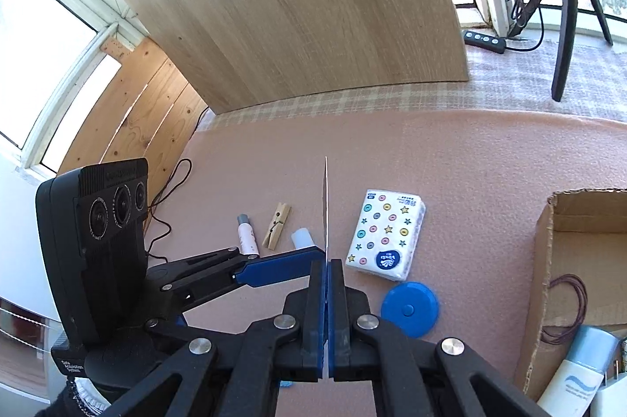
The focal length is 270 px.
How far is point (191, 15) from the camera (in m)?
0.346
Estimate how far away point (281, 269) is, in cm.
16.9
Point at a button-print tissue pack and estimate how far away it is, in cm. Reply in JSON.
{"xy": [386, 236], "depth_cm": 22.5}
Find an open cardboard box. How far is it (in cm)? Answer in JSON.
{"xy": [540, 288], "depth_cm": 12.5}
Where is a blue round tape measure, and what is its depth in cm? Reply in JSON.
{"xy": [410, 309], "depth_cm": 20.1}
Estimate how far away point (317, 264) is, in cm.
12.0
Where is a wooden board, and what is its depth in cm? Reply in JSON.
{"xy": [303, 4], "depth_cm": 28.0}
